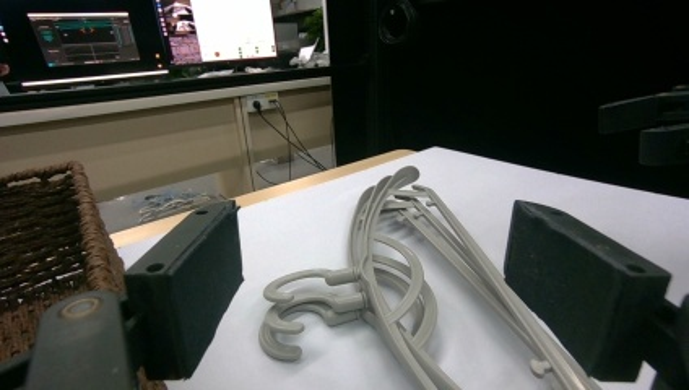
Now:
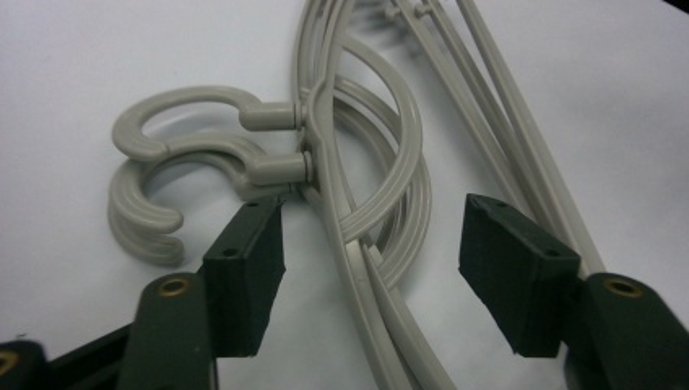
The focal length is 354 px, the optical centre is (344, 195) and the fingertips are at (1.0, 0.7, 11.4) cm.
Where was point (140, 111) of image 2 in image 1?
[275, 283]
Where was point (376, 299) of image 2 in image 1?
[412, 355]
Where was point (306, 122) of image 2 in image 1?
[360, 276]
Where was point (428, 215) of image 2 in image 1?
[436, 314]
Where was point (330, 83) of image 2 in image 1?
[370, 257]
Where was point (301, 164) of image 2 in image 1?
[360, 298]
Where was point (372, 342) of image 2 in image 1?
[416, 373]
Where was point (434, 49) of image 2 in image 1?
[431, 235]
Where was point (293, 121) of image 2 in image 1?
[353, 276]
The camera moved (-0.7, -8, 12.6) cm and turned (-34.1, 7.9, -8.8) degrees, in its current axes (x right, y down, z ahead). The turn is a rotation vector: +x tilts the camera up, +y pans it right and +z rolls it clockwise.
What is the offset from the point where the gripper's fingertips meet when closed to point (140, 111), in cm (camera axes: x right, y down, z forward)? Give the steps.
In image 1: (275, 283)
Lens distortion: small
With the camera's turn undone = (275, 283) rotated by (34.1, -7.9, 8.8) degrees = (221, 48)
Parallax in x = 221 - 140 = 81 px
Pixels from centre = 221 - 344 = -123 px
Depth = (focal length · move right - pixels from centre · move ahead) / parallax = (354 · (-0.7) - (-123) · 12.6) / 81 = (-247.8 - (-1549.8)) / 81 = 1302 / 81 = 16.1 cm
Right of the camera = (x - centre x) · depth / focal length = (140 - 344) · 16.1 / 354 = -9.3 cm
Down from the camera = (y - centre y) · depth / focal length = (111 - 195) · 16.1 / 354 = -3.8 cm
Offset = (right, down, depth) - fingertips = (-9.3, -3.8, 16.1) - (1.0, 0.7, 11.4) = (-10.3, -4.5, 4.7) cm
Between the fingers? no
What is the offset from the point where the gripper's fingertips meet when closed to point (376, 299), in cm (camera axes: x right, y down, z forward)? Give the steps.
In image 1: (412, 355)
Lens distortion: small
With the camera's turn undone = (412, 355) rotated by (34.1, -7.9, 8.8) degrees = (351, 138)
Parallax in y = 138 - 299 = -161 px
Pixels from centre = 138 - 195 = -57 px
Depth = (focal length · move down - pixels from centre · move ahead) / parallax = (354 · (-8) - (-57) · 12.6) / (-161) = (-2832 - (-718.2)) / (-161) = -2113.8 / (-161) = 13.1 cm
Right of the camera = (x - centre x) · depth / focal length = (376 - 344) · 13.1 / 354 = 1.2 cm
Down from the camera = (y - centre y) · depth / focal length = (299 - 195) · 13.1 / 354 = 3.8 cm
Offset = (right, down, depth) - fingertips = (1.2, 3.8, 13.1) - (1.0, 0.7, 11.4) = (0.2, 3.1, 1.7) cm
Between the fingers? no
